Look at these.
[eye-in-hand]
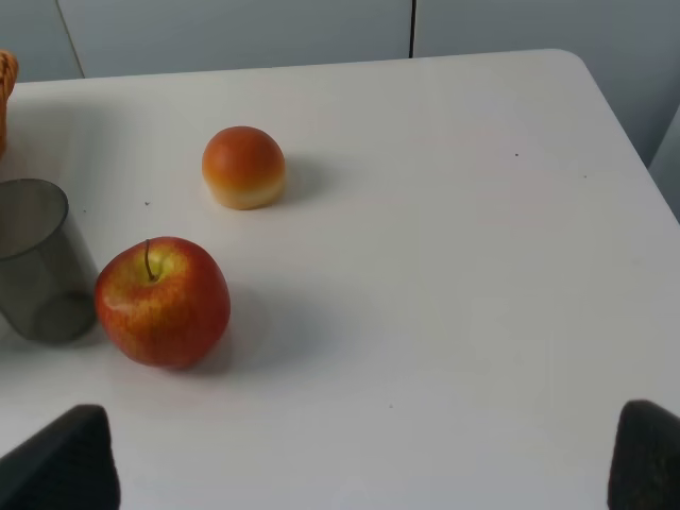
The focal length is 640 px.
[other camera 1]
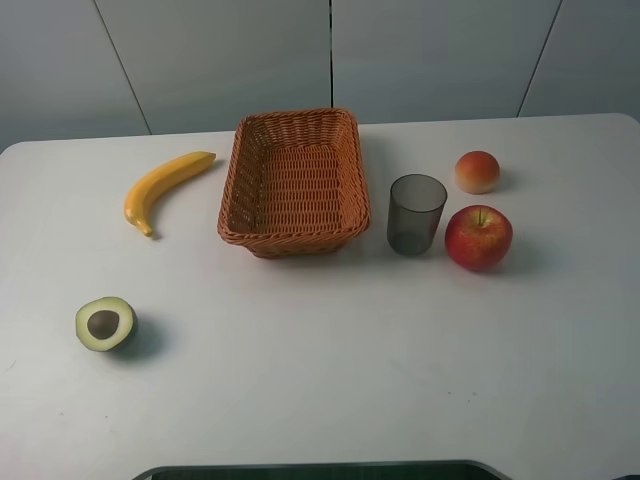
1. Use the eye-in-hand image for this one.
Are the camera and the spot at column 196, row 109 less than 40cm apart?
No
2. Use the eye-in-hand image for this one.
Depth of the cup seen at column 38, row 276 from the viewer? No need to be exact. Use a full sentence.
Measured from the camera, the cup seen at column 38, row 276 is 38cm away.
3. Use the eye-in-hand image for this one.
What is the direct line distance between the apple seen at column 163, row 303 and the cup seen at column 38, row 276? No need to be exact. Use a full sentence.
The distance separating the apple seen at column 163, row 303 and the cup seen at column 38, row 276 is roughly 8cm.
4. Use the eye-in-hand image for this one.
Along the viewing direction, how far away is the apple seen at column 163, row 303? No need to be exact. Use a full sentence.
Measured from the camera, the apple seen at column 163, row 303 is 37cm away.
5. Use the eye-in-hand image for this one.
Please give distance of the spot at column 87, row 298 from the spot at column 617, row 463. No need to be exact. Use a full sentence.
The distance from the spot at column 87, row 298 to the spot at column 617, row 463 is 38cm.
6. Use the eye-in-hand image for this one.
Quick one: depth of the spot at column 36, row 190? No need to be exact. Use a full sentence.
Measured from the camera, the spot at column 36, row 190 is 41cm away.
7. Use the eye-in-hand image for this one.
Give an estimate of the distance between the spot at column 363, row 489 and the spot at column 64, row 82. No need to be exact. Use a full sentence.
The Euclidean distance from the spot at column 363, row 489 to the spot at column 64, row 82 measures 50cm.
